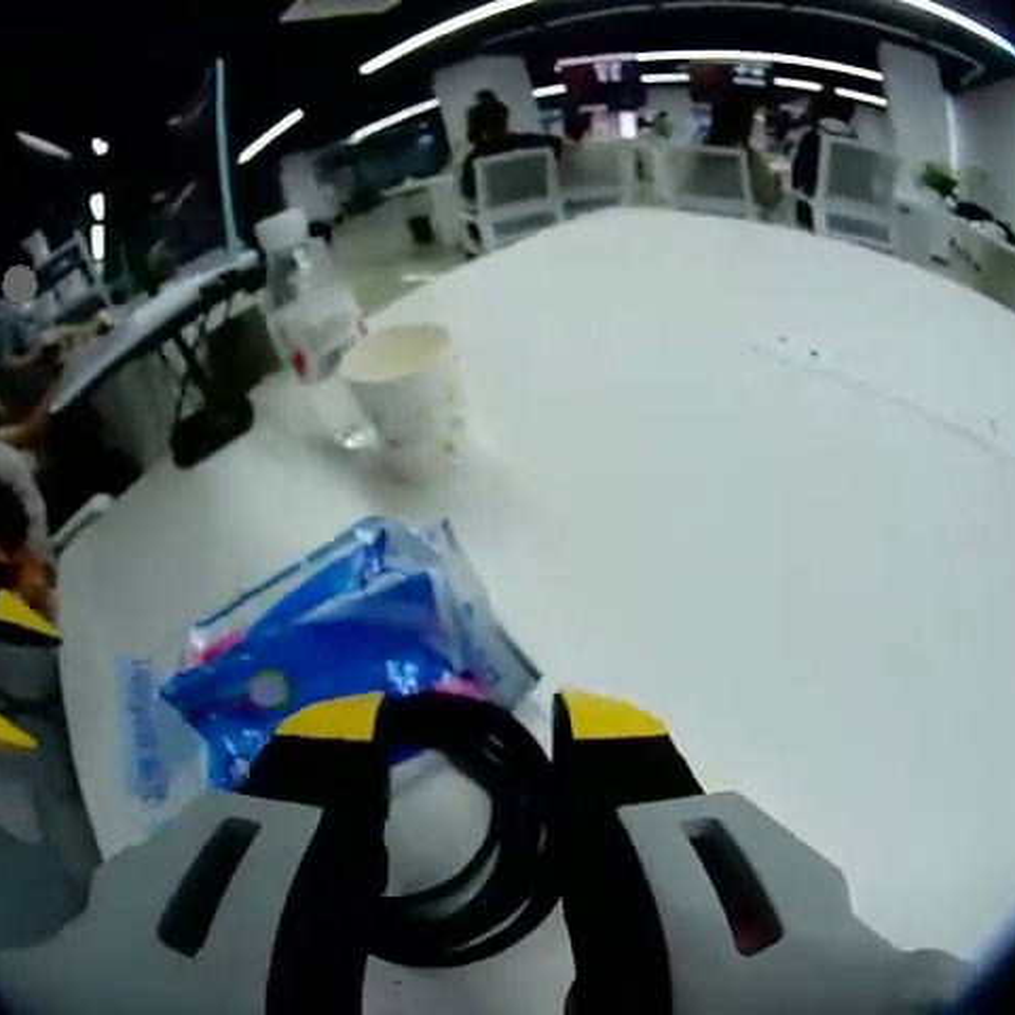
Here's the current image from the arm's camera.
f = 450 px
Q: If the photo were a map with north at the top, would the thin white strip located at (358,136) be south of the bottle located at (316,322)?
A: no
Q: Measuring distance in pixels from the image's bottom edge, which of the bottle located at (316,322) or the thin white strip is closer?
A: the bottle
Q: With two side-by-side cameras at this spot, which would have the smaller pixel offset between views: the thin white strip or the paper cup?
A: the thin white strip
